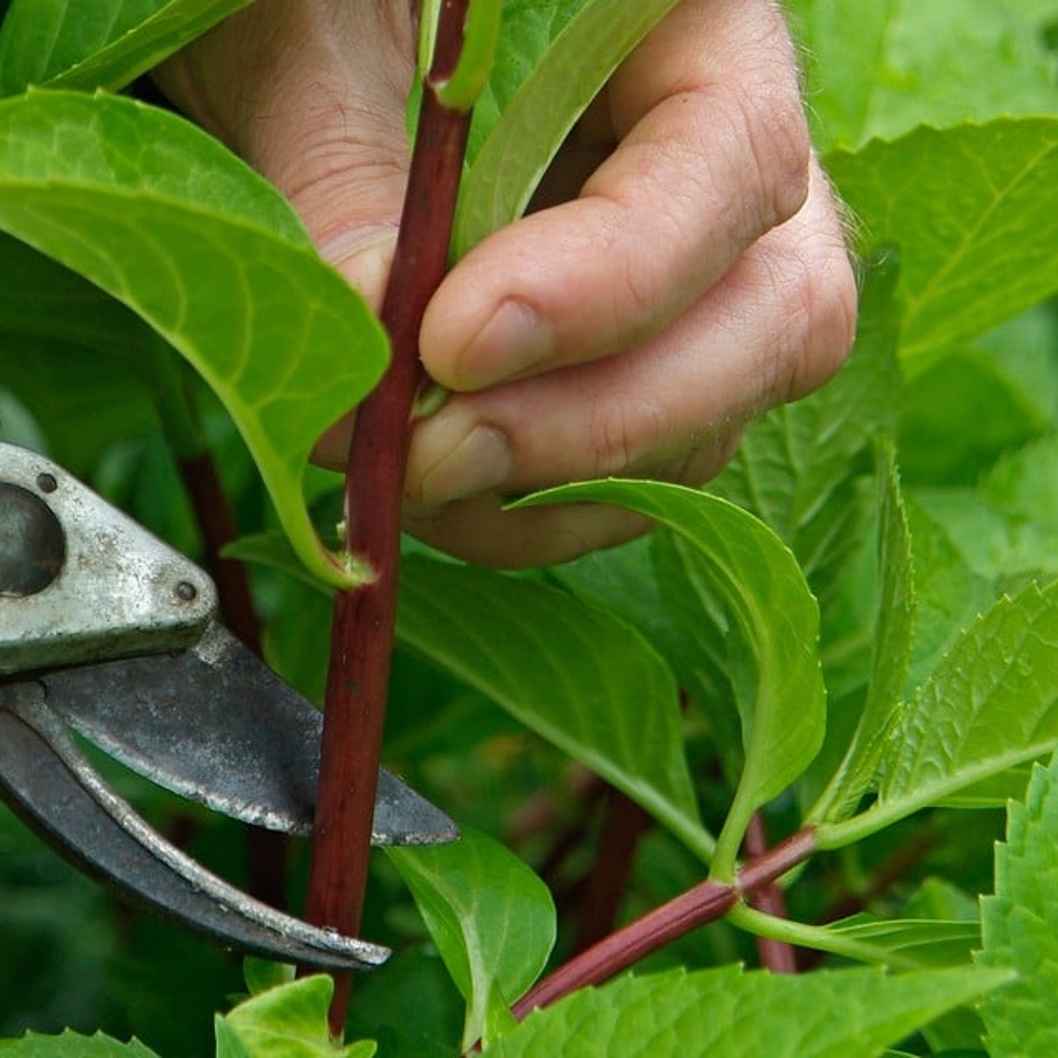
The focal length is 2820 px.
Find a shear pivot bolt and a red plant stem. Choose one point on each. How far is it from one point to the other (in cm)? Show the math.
Shear pivot bolt: at (4, 539), depth ~ 37.9 cm
Red plant stem: at (667, 924), depth ~ 38.7 cm
Difference in the image plane ~ 10.4 cm
Depth difference = 38.7 - 37.9 = 0.8 cm
Straight-line distance = sqrt(difference in the image plane**2 + depth difference**2) = sqrt(10.4**2 + 0.8**2) = 10.4 cm
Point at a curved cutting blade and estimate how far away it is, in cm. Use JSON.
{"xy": [114, 827], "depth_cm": 37.5}
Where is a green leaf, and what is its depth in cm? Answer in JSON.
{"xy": [169, 260], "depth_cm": 31.6}
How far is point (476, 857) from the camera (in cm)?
39.6
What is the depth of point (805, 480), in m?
0.457
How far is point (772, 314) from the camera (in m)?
0.403
